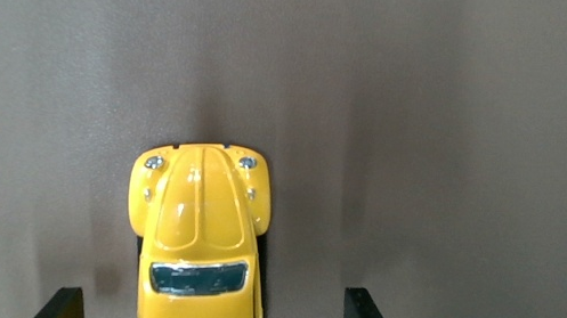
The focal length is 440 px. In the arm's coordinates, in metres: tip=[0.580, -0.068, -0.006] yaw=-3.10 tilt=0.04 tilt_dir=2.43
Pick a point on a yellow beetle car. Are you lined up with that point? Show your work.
Yellow beetle car: pixel (202, 279)
Spot straight below the gripper: (215, 297)
Gap right in the picture ≈ -0.002 m
Gap up in the picture ≈ 0.019 m
Picture right, in the arm's axes = (cos(yaw), sin(yaw)) = (cos(-3.10), sin(-3.10)) = (-0.999, -0.042)
Picture up, in the arm's axes = (-sin(yaw), cos(yaw)) = (0.042, -0.999)
Move = gap right * picture right + gap up * picture up = -0.002 * (-0.999, -0.042) + 0.019 * (0.042, -0.999) = (0.003, -0.019) m
Target = tip + move = (0.580, -0.068) + (0.003, -0.019) = (0.583, -0.087) m
Distance to move = sqrt(0.003^2 + (-0.019)^2) = 0.019 m
Lined up (within 0.02 m)? 0.019 < 0.02, so yes
